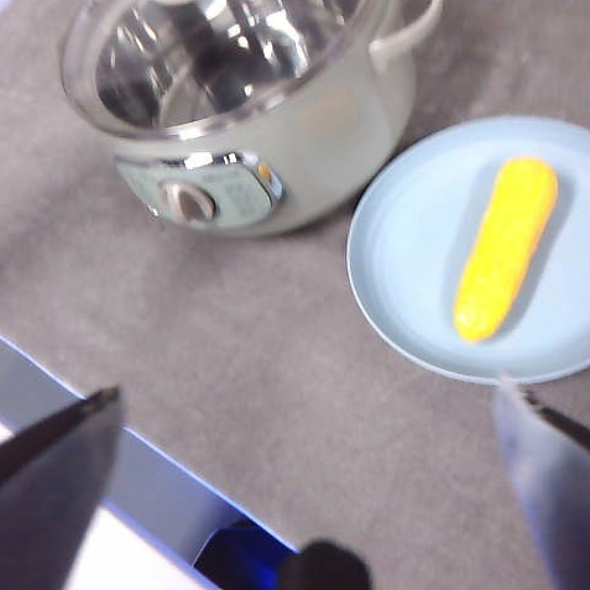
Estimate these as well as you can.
Let's figure out how wide the yellow corn is.
A. 3.7 cm B. 1.7 cm
A

Based on this photo, what's the distance between the yellow corn near (505,247) and the sage-green steamer near (329,134)?
A. 13.2 cm B. 27.2 cm
A

What's the z-distance of the yellow corn from the camera?
A. 168.3 cm B. 99.3 cm C. 58.6 cm D. 34.6 cm
D

Check the length of the yellow corn.
A. 3.5 cm B. 6.8 cm C. 12.9 cm D. 1.9 cm
C

